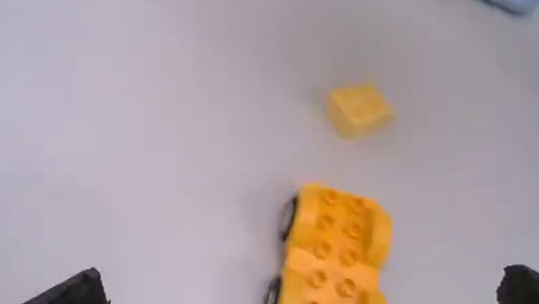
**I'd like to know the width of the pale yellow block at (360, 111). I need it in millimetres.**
The pale yellow block at (360, 111) has a width of 42 mm.

